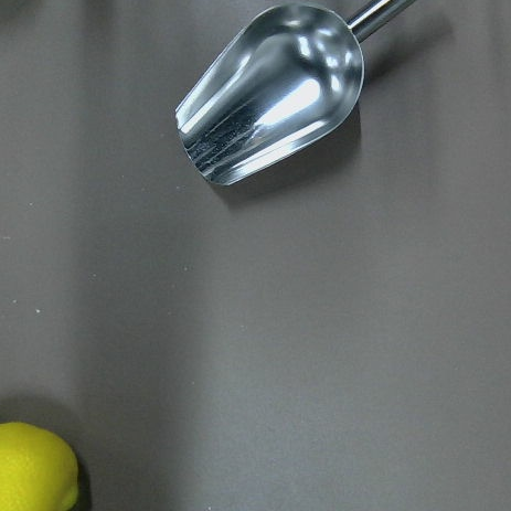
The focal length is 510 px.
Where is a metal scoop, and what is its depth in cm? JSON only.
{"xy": [270, 93], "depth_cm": 36.2}
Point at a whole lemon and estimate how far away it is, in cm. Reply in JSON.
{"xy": [8, 468], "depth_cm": 33.5}
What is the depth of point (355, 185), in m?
0.39
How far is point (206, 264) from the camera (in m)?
0.39
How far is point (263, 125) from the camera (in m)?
0.36
